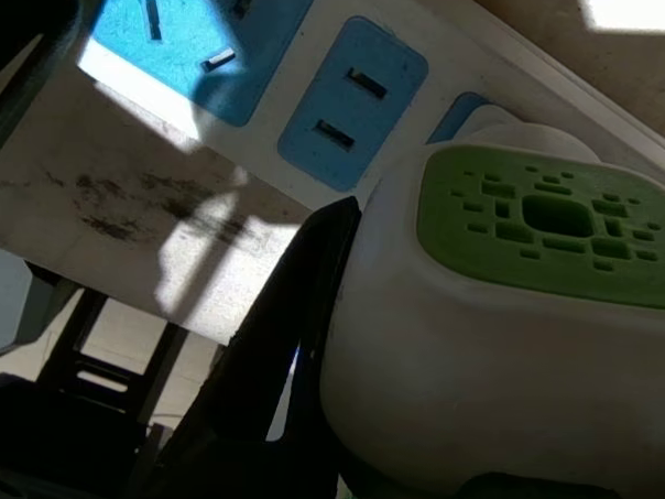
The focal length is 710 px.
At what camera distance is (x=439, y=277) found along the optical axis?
0.246 feet

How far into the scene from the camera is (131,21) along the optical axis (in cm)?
13.8

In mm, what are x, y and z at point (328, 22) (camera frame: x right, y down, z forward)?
(0, -39, 126)

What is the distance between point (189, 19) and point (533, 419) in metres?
0.097

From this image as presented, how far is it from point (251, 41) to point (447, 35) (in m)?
0.035

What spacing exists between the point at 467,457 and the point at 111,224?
159 mm

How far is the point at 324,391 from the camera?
0.081 metres

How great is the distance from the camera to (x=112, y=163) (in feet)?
0.654

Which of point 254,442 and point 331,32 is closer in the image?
point 254,442

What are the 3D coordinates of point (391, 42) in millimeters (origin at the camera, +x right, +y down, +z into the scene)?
(11, -36, 124)

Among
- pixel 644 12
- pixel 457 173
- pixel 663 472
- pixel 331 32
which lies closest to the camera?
pixel 663 472

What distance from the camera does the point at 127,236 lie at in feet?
0.694

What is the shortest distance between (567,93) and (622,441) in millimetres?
77

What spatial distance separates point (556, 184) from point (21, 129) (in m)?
0.153

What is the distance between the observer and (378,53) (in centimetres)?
12.6

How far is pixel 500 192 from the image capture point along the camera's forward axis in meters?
0.089

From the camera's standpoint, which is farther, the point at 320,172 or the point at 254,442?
the point at 320,172

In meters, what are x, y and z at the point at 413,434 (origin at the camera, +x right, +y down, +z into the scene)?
(0.009, 0.019, 0.073)

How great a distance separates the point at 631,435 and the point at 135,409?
0.676m

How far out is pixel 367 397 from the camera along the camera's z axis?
0.076 meters

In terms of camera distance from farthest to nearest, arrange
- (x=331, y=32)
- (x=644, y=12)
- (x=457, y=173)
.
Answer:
1. (x=644, y=12)
2. (x=331, y=32)
3. (x=457, y=173)

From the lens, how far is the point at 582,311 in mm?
72

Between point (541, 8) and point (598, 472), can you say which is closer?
point (598, 472)
